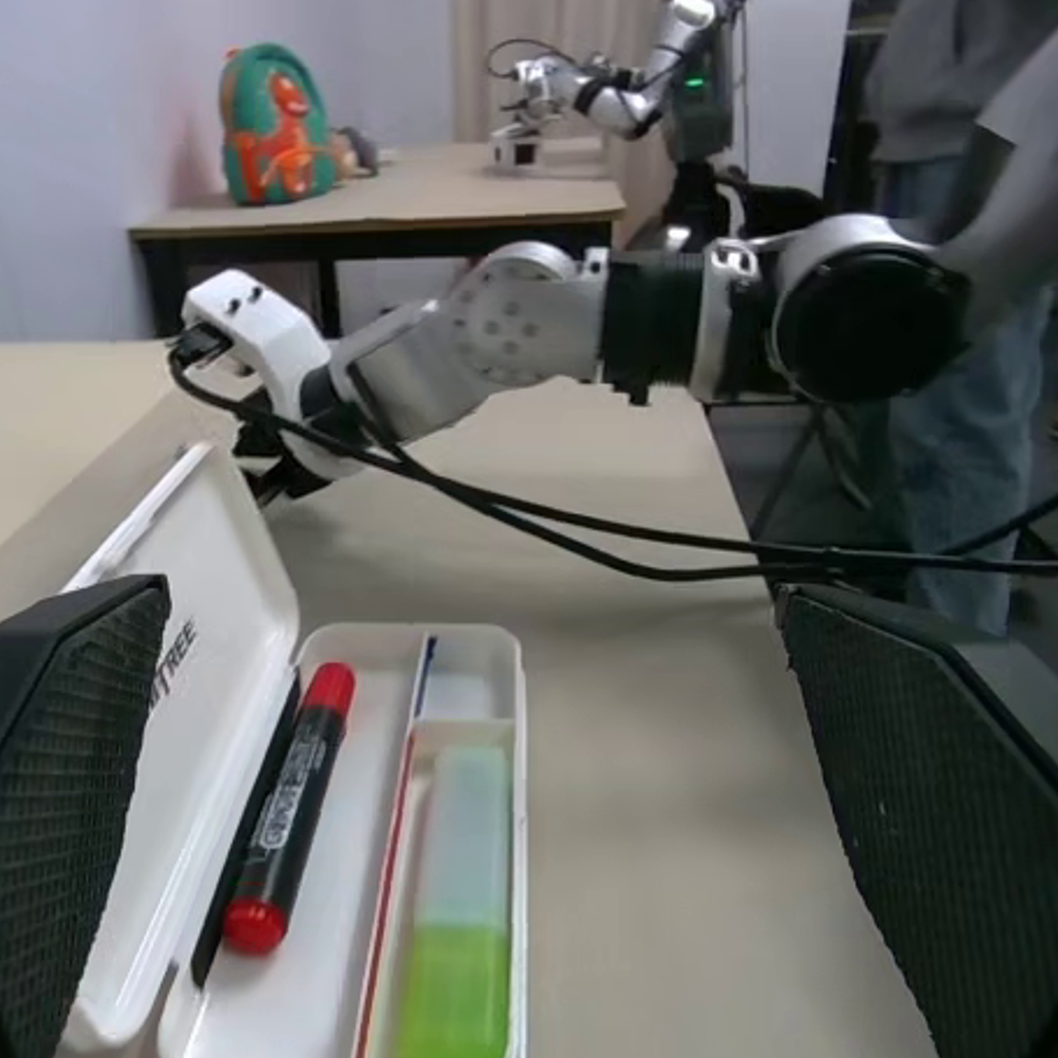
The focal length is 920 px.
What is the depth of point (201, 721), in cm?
28.2
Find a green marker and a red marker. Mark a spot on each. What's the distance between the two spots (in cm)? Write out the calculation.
Green marker: at (452, 1005), depth ~ 22.3 cm
Red marker: at (256, 921), depth ~ 24.4 cm
Gap in the image plane ~ 5.3 cm
Depth gap = 24.4 - 22.3 = 2.1 cm
Total distance = sqrt(gap in the image plane**2 + depth gap**2) = sqrt(5.3**2 + 2.1**2) = 5.7 cm
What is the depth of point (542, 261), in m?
0.366
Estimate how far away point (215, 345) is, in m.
0.437
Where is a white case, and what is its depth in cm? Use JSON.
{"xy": [270, 1028], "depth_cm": 23.6}
